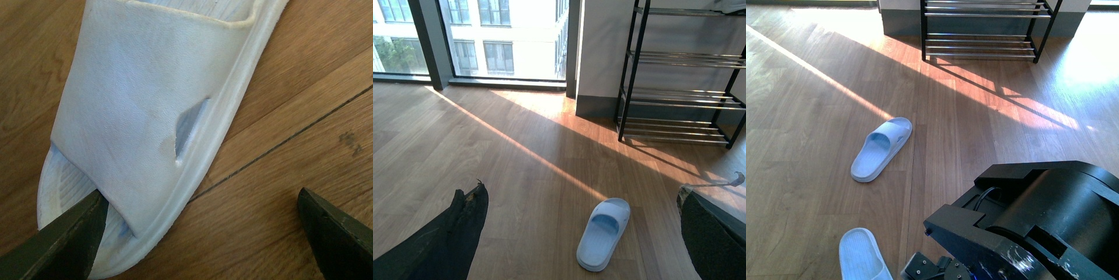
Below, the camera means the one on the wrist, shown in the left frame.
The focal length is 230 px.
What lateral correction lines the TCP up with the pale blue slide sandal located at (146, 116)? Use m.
left 0.024 metres

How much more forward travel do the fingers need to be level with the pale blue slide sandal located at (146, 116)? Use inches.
0.4 inches

